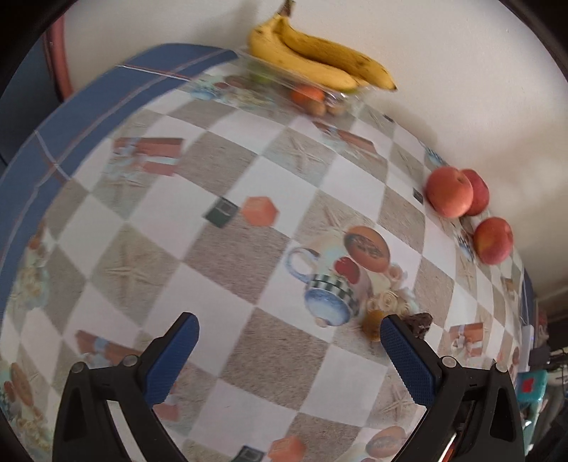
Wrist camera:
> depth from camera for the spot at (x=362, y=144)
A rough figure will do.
25 cm
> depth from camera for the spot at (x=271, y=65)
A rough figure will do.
19 cm
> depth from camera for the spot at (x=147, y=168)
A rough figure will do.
16 cm
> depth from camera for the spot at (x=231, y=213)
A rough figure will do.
17 cm
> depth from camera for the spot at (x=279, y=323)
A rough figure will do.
15 cm
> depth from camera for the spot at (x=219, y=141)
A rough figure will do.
19 cm
